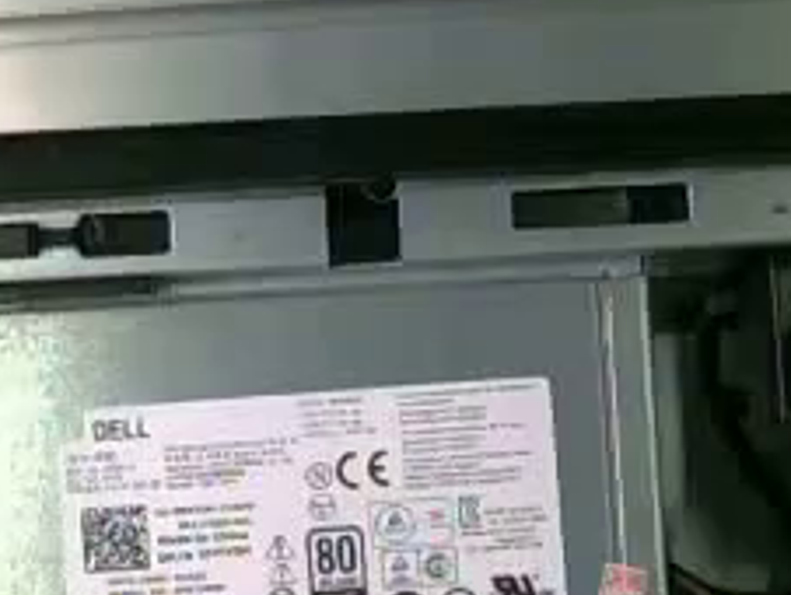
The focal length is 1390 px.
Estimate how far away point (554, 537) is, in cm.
21.6
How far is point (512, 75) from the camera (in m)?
0.380
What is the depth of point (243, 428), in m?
0.215
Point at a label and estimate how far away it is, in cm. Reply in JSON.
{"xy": [323, 530], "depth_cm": 21.5}
